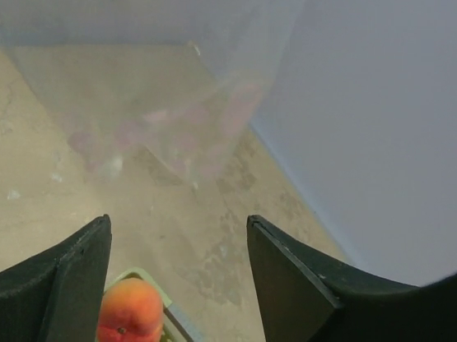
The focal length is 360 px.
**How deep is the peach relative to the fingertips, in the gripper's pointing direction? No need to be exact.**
4 centimeters from the fingertips.

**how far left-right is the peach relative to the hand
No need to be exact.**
5 centimeters left, approximately.

